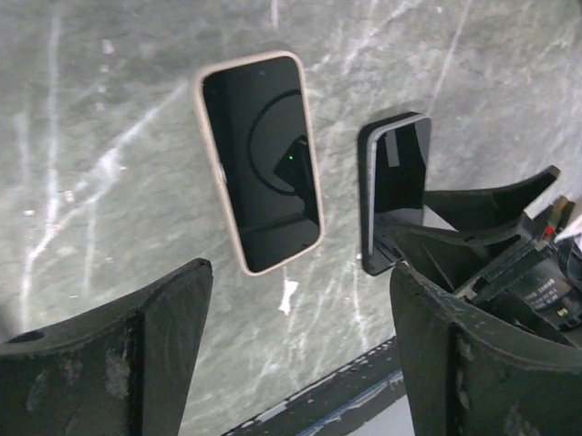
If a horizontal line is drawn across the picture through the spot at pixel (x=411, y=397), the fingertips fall above it.
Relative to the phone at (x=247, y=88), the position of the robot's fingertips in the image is lower.
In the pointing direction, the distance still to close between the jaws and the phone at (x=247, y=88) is 5 inches.
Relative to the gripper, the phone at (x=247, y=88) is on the left.
